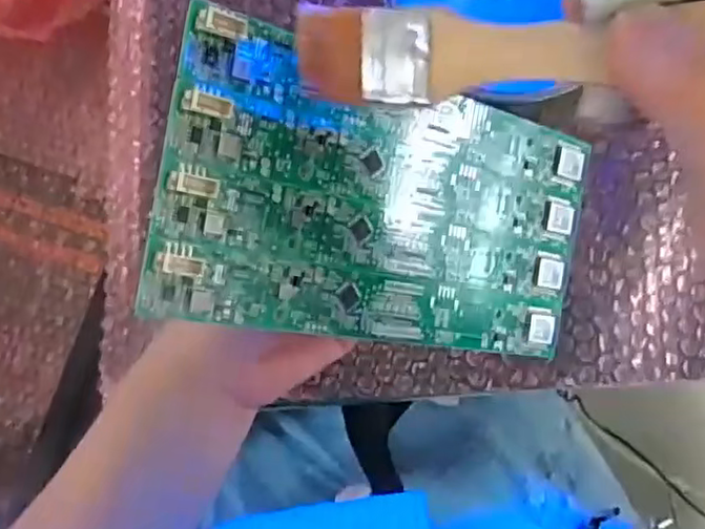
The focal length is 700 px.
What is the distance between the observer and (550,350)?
33.1 centimetres

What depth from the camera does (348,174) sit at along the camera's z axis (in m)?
0.257

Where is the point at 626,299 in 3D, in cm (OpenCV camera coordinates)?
(14.5, 1.9, 37.5)

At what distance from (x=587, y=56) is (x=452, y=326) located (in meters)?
0.141

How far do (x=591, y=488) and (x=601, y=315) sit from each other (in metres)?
0.162

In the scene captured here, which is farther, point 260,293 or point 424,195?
point 424,195

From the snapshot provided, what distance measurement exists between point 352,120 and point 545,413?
0.353 meters

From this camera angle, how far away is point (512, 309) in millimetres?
315

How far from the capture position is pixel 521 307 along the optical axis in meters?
0.317

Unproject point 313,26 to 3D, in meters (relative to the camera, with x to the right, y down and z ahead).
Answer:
(-0.013, -0.077, 0.224)

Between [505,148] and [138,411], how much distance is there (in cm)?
19.3

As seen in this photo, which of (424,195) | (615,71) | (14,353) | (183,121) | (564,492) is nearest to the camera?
(615,71)

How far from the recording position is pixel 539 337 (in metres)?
0.324

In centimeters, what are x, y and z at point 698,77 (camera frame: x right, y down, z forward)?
(7.9, -4.3, 16.3)

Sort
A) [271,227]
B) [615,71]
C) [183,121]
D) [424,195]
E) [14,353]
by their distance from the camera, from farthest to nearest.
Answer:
1. [14,353]
2. [424,195]
3. [271,227]
4. [183,121]
5. [615,71]

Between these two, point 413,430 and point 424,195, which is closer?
point 424,195

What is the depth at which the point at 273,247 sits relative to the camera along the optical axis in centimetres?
24.3

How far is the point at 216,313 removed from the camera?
0.232 metres

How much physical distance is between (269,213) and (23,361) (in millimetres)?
423

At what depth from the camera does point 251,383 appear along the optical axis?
1.017 ft

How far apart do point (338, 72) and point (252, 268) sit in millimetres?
71

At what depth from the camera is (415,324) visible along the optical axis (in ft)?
0.928

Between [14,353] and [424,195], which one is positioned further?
[14,353]
